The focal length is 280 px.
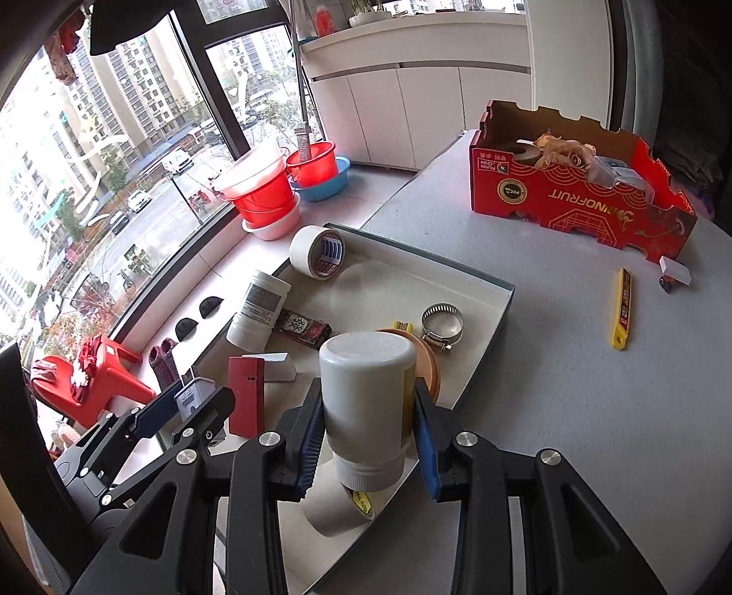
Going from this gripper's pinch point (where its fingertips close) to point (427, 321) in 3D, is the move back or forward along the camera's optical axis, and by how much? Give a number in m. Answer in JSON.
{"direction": "forward", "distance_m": 0.098}

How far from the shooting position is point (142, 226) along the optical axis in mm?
1037

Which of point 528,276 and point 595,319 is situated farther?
point 528,276

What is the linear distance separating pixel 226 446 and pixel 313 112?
5.701 ft

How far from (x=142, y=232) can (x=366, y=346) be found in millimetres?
1548

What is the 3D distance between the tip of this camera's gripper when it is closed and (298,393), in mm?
113

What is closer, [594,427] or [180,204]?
[594,427]

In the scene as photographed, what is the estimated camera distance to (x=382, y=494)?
164mm

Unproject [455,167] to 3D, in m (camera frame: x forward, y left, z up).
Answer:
(0.381, -0.134, 0.225)

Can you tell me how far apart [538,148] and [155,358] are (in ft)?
4.563

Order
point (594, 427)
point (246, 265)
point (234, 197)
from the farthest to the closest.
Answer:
point (246, 265) → point (234, 197) → point (594, 427)

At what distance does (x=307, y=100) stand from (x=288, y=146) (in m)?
0.320

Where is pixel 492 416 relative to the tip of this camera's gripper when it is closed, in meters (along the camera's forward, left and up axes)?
(0.052, -0.089, -0.039)

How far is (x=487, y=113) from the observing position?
301 millimetres

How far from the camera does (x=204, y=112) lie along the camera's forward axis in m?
0.977

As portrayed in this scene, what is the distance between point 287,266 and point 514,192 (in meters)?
0.256

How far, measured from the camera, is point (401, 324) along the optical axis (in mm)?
227

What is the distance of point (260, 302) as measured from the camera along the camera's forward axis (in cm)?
22.6

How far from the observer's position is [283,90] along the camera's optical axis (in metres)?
1.172

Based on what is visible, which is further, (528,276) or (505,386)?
(528,276)

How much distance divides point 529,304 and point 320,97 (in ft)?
5.175

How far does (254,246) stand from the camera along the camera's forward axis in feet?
4.364

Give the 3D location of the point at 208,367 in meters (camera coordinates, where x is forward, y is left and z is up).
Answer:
(0.236, 0.154, -0.053)

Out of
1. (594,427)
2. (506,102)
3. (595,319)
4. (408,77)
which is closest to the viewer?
(594,427)

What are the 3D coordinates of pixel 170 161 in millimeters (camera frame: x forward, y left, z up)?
(998, 992, 757)

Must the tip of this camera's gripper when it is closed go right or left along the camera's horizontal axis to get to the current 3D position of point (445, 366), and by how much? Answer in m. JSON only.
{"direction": "right", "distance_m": 0.057}

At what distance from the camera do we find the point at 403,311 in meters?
0.246
